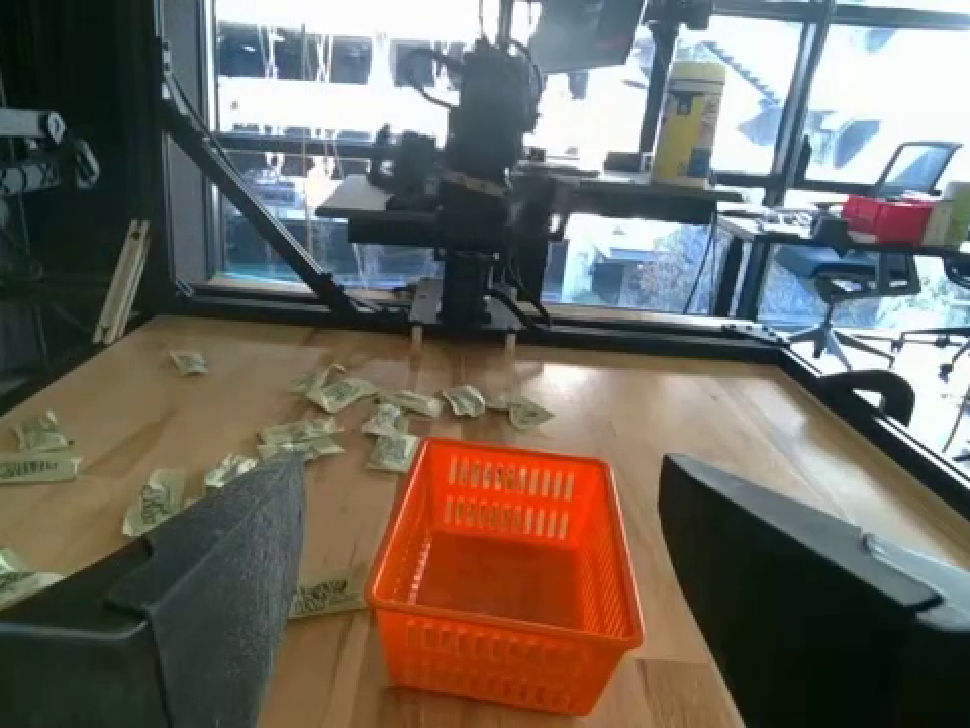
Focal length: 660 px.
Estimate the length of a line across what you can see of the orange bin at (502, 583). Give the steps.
True size ≈ 11.4 cm
Edges: (376, 558), (634, 594)
Size in the image = √((634 - 376)² + (594 - 558)²) = 260 px
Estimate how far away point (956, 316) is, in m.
2.552
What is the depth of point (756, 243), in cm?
201.3
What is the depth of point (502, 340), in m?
0.759
